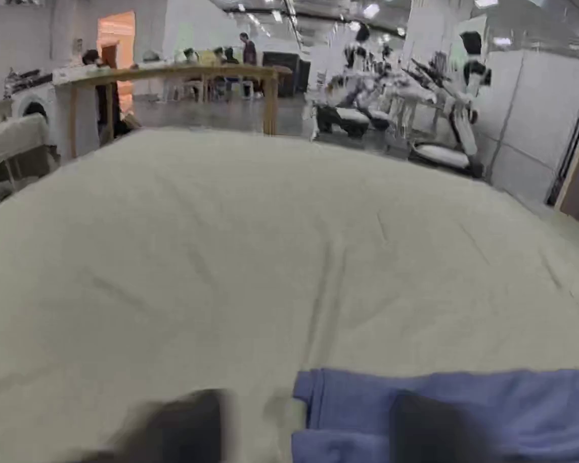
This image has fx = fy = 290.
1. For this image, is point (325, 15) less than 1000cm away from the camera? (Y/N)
Y
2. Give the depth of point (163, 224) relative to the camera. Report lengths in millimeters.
436
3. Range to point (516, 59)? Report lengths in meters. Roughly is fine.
2.37
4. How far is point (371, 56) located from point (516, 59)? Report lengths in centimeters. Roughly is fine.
188
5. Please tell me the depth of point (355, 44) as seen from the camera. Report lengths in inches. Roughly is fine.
126
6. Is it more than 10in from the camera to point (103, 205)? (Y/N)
Y
